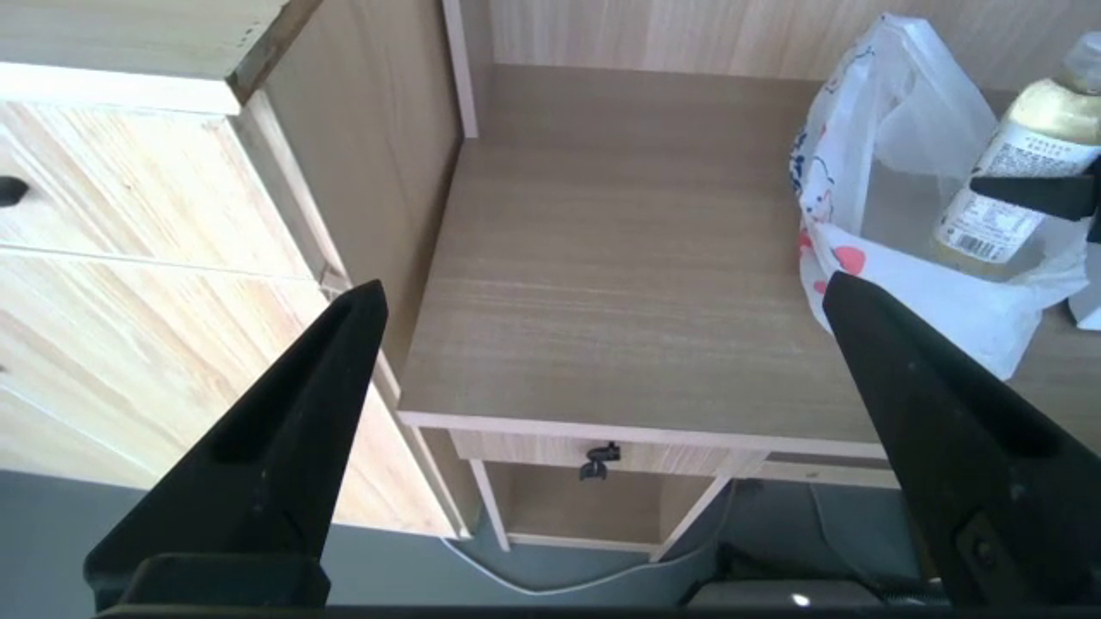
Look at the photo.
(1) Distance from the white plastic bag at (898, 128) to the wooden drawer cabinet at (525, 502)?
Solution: Estimated: 75.3 cm.
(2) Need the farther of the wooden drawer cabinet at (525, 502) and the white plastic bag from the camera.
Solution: It's the wooden drawer cabinet.
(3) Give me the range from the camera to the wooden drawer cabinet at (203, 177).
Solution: I'd estimate 30.3 cm.
